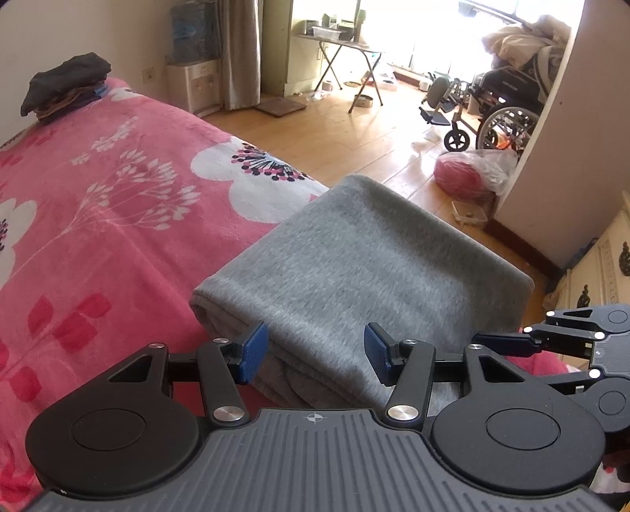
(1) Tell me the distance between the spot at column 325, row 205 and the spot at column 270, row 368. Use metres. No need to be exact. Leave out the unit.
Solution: 0.15
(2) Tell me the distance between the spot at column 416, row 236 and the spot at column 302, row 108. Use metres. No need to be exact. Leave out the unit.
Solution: 1.63
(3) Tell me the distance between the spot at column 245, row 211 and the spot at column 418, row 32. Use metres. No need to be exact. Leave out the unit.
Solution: 2.56
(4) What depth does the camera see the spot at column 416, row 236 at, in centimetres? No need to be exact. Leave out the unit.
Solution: 25
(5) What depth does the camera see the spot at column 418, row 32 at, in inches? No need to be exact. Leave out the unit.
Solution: 72
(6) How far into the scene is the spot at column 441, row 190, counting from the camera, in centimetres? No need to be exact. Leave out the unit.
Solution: 126
